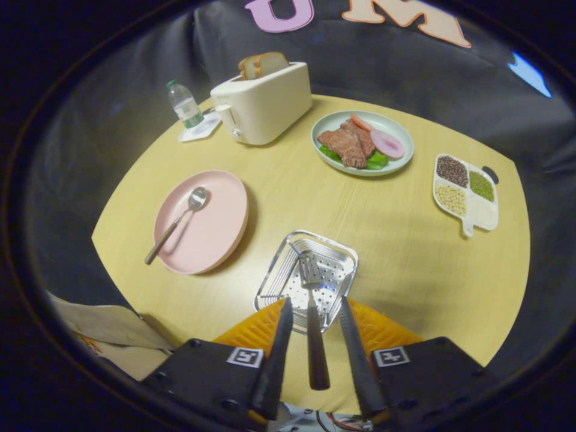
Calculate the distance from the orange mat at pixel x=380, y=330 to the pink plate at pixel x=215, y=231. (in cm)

30.1 centimetres.

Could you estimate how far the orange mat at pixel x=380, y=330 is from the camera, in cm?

8.1 centimetres.

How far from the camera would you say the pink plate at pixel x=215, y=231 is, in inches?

12.7 inches.

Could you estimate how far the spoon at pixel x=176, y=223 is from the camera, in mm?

320 millimetres.

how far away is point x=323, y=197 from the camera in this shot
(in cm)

31.8 centimetres.

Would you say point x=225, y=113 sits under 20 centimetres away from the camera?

No.

